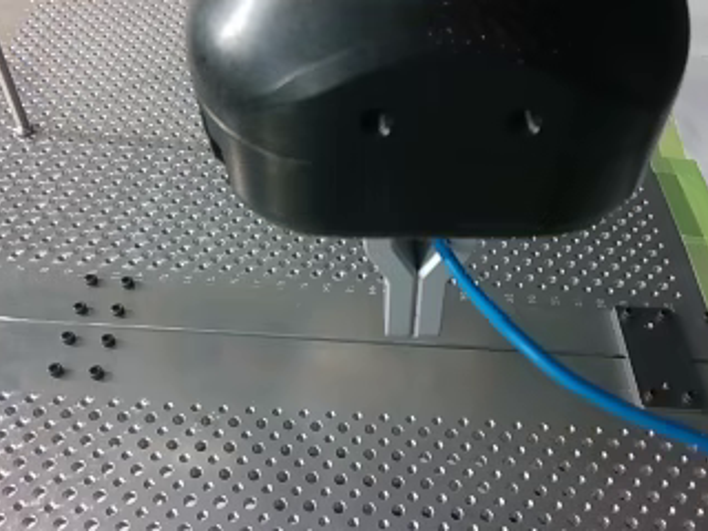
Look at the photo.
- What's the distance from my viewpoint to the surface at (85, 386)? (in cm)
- 50.4 cm.
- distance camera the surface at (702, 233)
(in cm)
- 64.9 cm.
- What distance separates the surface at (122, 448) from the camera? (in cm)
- 47.2 cm.
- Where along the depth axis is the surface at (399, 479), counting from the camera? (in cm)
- 46.8 cm.
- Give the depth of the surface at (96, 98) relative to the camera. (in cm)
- 74.4 cm.
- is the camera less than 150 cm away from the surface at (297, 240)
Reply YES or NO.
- YES.
